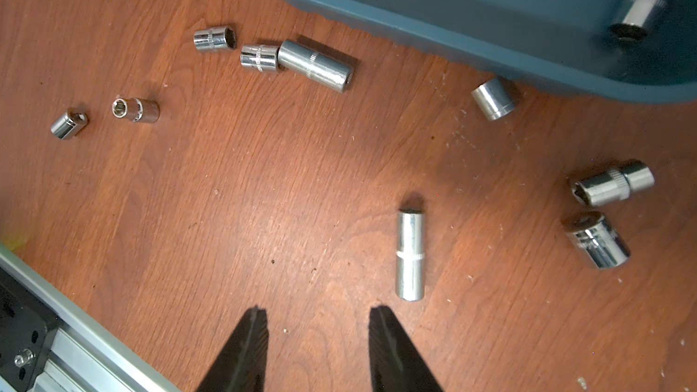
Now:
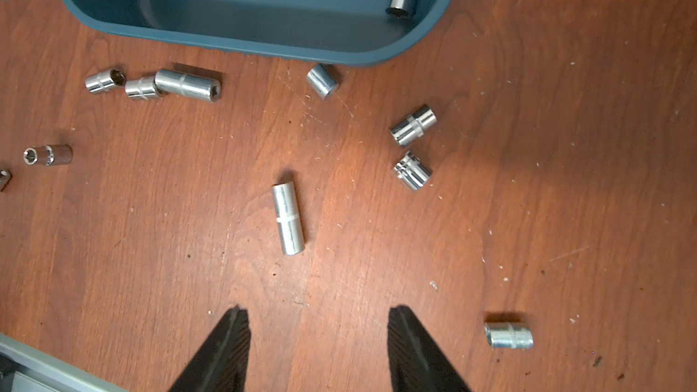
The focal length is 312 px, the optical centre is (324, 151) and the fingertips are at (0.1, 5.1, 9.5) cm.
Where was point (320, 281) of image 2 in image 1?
[430, 336]
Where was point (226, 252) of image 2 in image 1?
[319, 269]
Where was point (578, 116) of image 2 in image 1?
out of view
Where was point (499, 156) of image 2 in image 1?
out of view
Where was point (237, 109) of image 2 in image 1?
[367, 106]
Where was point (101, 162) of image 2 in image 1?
[191, 131]
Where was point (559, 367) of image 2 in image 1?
out of view
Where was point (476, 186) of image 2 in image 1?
[677, 279]
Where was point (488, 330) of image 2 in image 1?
out of view
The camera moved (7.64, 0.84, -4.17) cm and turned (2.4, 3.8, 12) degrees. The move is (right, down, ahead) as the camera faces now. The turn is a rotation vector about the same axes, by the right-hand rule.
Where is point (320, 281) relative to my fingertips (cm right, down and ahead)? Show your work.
Match in image 1: (430, 336)
Lens distortion: small
Corrected for the turn = (430, 336) rotated by (-2.4, -3.8, -12) degrees = (447, 325)
Shift in x = 447 − 320 = 127 px
Pixels from centre = 447 − 324 = 123 px
Depth = (focal length × move right − pixels from centre × move ahead) ÷ shift = (312 × 7.64 − 123 × (-4.17)) ÷ 127 = (2383.68 − (-512.91)) ÷ 127 = 2896.59 ÷ 127 = 22.8 cm
Right of the camera ≈ -0.3 cm
Down from the camera ≈ 8.9 cm
Offset = (right, down, depth) − fingertips = (-0.3, 8.9, 22.8) − (0.1, 5.1, 9.5) = (-0.4, 3.8, 13.3) cm
Is that point where the fingertips would close? no
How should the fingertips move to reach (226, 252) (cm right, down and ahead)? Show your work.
Match in image 1: (319, 269)
Lens distortion: small
Corrected for the turn = (319, 269) rotated by (-2.4, -3.8, -12) degrees = (325, 285)
Shift in x = 325 − 226 = 99 px
Pixels from centre = 325 − 324 = 1 px
Depth = (focal length × move right − pixels from centre × move ahead) ÷ shift = (312 × 7.64 − 1 × (-4.17)) ÷ 99 = (2383.68 − (-4.17)) ÷ 99 = 2387.85 ÷ 99 = 24.1 cm
Right of the camera ≈ -7.5 cm
Down from the camera ≈ 7.2 cm
Offset = (right, down, depth) − fingertips = (-7.5, 7.2, 24.1) − (0.1, 5.1, 9.5) = (-7.6, 2.1, 14.6) cm
Is that point where the fingertips would close? no
